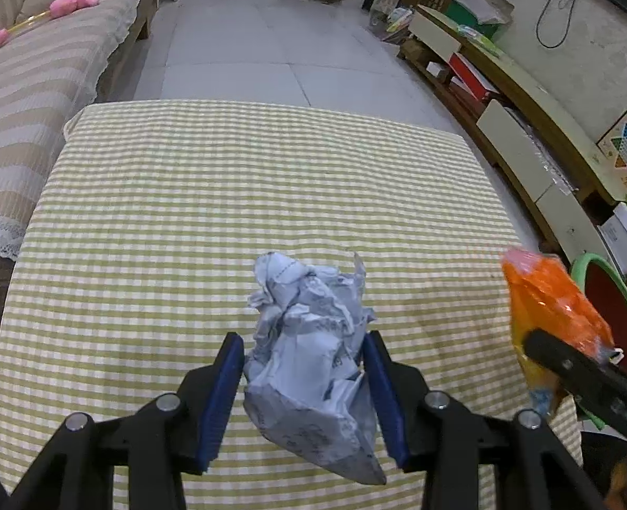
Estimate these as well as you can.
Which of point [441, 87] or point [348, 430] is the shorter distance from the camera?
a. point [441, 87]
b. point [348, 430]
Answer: b
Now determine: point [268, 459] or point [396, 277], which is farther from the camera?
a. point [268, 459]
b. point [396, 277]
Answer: b
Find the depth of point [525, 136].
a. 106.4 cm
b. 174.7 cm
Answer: a
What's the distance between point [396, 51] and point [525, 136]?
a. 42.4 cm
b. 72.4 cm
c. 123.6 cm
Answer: c
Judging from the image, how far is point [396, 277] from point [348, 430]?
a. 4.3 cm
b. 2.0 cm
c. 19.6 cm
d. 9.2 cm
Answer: c
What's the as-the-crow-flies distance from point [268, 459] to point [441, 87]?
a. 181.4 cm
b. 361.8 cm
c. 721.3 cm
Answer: a
